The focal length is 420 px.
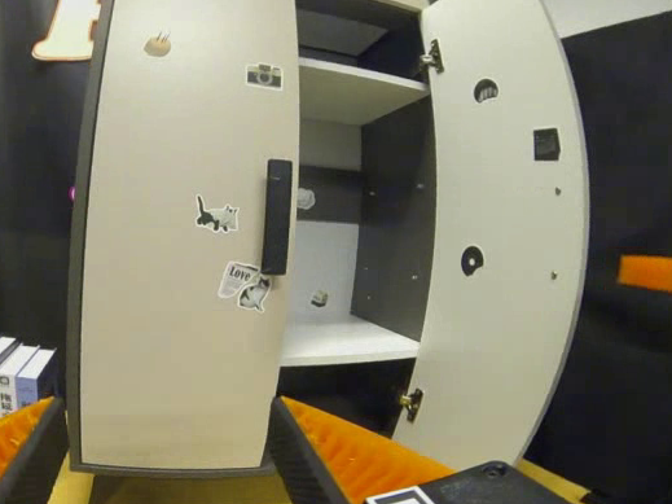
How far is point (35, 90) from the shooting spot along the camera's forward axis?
71.6 cm

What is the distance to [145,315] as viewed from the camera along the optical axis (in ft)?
1.44

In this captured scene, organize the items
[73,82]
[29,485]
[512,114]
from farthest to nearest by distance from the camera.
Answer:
[73,82]
[512,114]
[29,485]

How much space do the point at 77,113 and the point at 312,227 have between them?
2.063ft

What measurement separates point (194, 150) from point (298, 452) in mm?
420

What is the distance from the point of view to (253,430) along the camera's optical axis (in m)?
0.52

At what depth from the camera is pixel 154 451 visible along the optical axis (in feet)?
1.51

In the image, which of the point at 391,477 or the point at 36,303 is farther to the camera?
the point at 36,303

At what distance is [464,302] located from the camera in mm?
600

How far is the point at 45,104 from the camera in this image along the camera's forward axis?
0.73 m

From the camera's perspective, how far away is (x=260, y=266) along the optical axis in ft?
1.64

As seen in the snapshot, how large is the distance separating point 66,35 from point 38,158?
37.4 cm

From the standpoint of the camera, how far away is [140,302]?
433mm

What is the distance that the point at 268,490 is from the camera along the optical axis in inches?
25.12

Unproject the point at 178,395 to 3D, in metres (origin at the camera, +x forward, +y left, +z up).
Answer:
(0.467, 0.183, -0.210)

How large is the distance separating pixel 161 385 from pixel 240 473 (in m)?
0.22

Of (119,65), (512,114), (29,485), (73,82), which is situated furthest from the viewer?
(73,82)

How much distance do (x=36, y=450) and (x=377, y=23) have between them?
83.7cm

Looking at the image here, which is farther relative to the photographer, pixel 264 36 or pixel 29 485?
pixel 264 36

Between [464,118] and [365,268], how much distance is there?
0.41 metres

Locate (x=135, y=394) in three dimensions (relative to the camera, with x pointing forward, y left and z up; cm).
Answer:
(44.1, 23.0, -20.7)

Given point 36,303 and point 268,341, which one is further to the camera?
point 36,303

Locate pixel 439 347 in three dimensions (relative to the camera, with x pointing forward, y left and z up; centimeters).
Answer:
(63.6, -17.5, -16.8)
